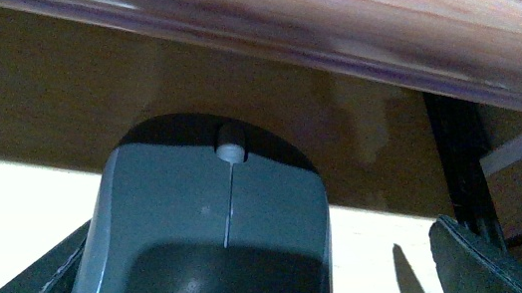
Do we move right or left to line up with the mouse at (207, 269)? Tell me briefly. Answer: My answer: left.
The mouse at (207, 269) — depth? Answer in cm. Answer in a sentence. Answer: The mouse at (207, 269) sits about 8.0 cm away.
